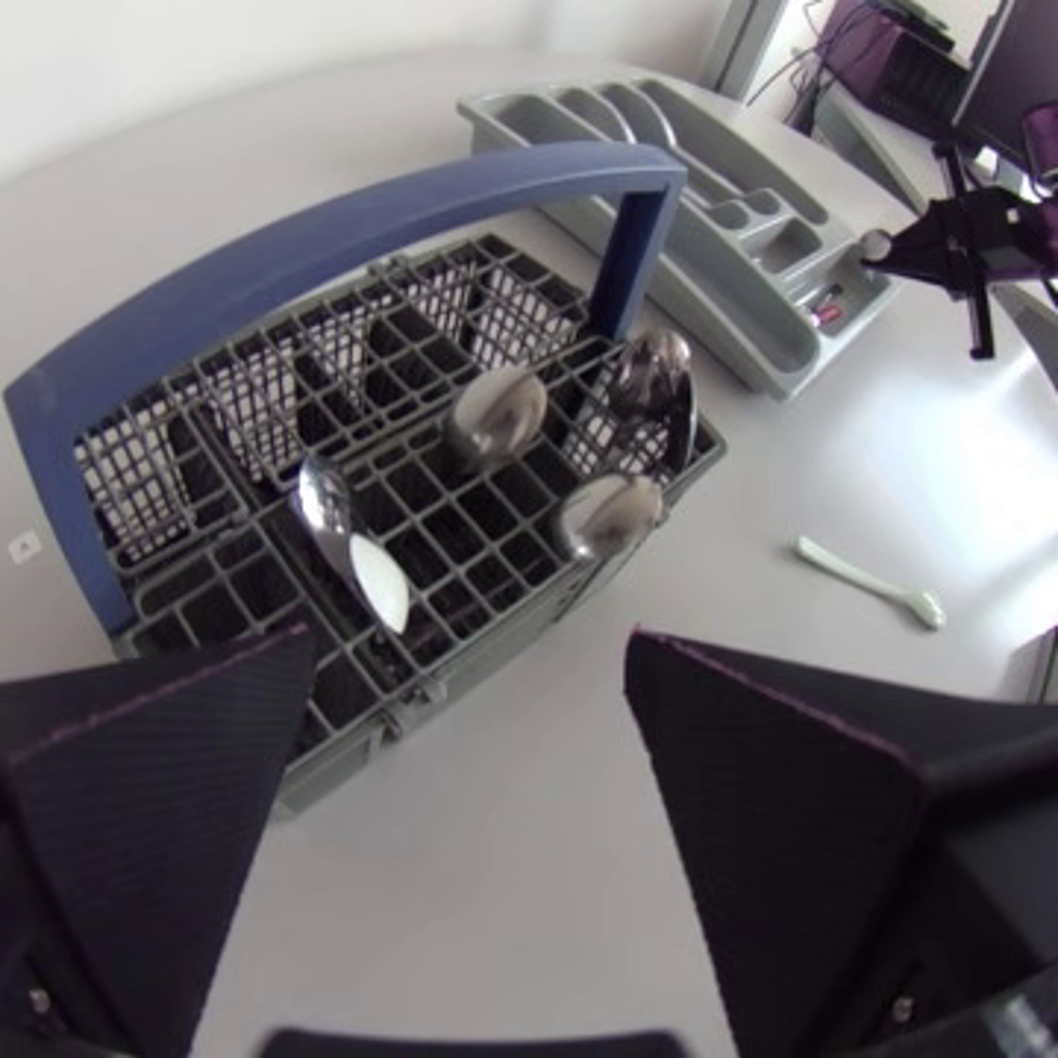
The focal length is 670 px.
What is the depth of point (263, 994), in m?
0.207
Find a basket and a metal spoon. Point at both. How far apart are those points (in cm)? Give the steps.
Basket: at (339, 377), depth ≈ 23.5 cm
Metal spoon: at (606, 515), depth ≈ 20.8 cm
Gap in the image plane ≈ 10.2 cm
Depth gap = 23.5 - 20.8 = 2.7 cm
Distance = √(gap in the image plane² + depth gap²) = √(10.2² + 2.7²) = 10.6 cm
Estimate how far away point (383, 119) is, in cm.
57.2
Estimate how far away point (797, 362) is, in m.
0.456
